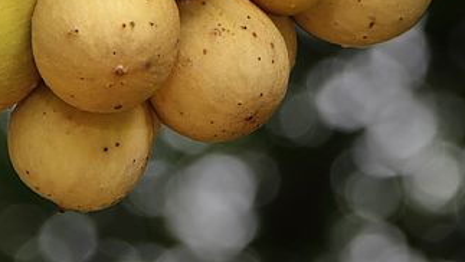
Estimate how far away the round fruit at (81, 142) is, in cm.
204.9
